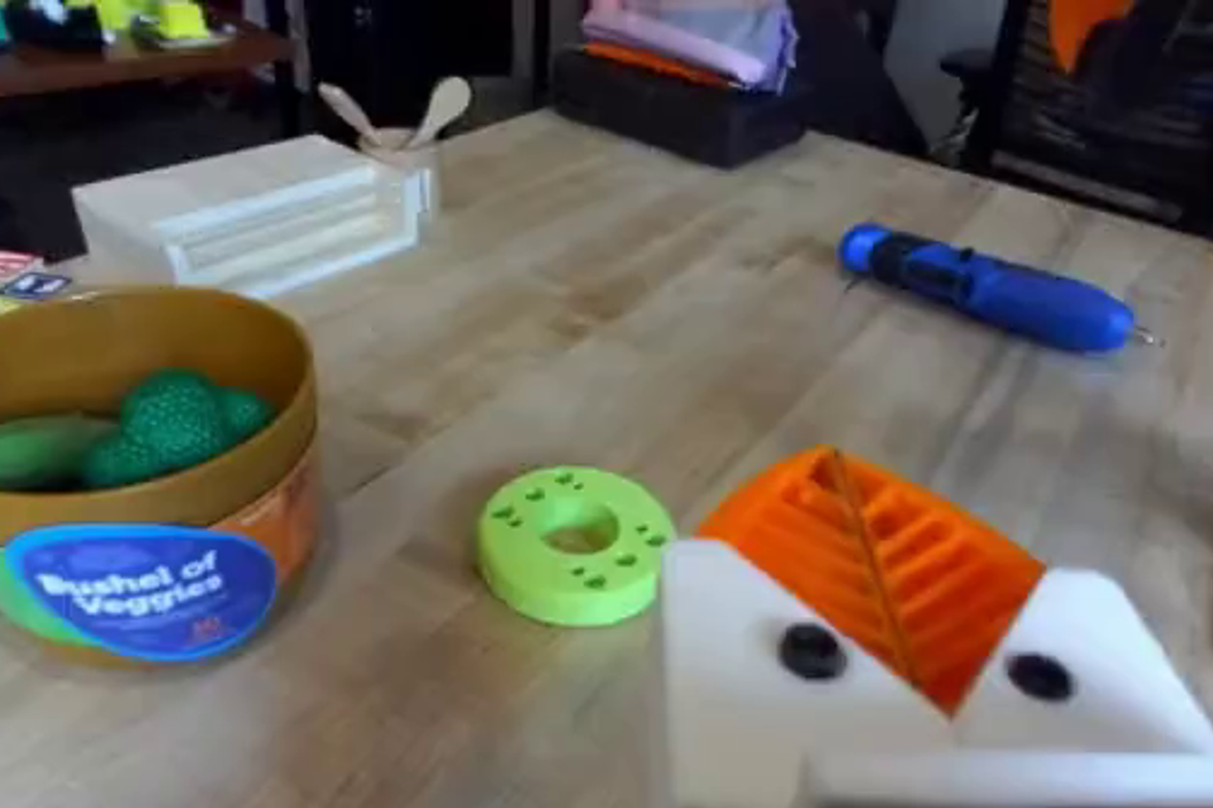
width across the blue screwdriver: 4.7 cm.
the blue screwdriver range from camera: 62.0 cm.
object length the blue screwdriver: 21.2 cm.
